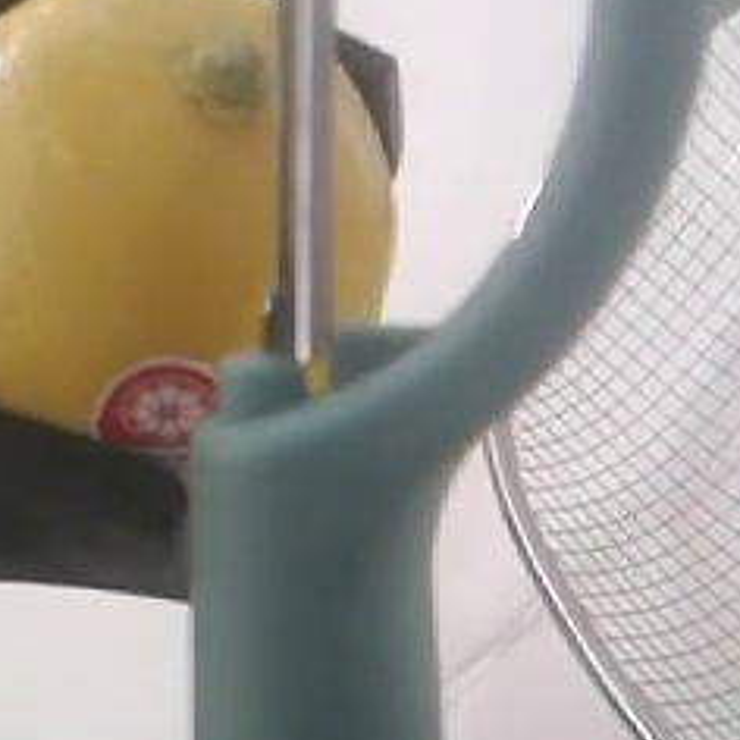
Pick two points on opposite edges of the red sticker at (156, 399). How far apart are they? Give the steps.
Real size ≈ 1.0 cm
Edge pixels: (147, 452), (163, 360)
Size in the image = sqrt((163 - 147)^2 + (452 - 360)^2) = 93 px
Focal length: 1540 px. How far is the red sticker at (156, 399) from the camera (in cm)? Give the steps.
Distance = focal length * real size / size in the image = 1540 * 1.0 / 93 = 16.6 cm
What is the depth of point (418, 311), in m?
0.47
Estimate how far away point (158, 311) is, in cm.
15.8
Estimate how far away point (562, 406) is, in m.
0.42
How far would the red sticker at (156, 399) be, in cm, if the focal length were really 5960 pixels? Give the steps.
Distance = focal length * real size / size in the image = 5960 * 1.0 / 93 = 64.1 cm
